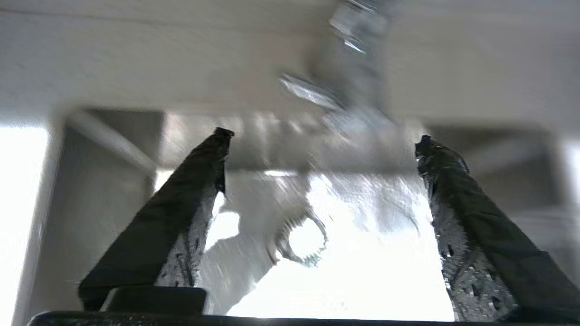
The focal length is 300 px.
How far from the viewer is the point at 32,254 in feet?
0.767

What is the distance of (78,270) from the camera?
0.285 metres

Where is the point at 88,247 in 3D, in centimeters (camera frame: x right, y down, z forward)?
(-20.6, 8.2, 29.8)

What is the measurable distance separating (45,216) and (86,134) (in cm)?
8.0

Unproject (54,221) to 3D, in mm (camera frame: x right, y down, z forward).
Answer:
(-203, 47, 251)

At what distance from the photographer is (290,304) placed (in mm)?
442

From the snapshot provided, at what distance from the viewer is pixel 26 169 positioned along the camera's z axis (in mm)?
247

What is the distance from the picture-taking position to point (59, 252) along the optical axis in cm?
25.7

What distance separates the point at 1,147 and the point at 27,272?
4.26 inches

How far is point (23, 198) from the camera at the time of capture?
24.2cm

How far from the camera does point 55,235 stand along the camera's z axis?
25.3 centimetres

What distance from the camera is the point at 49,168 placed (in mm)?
251

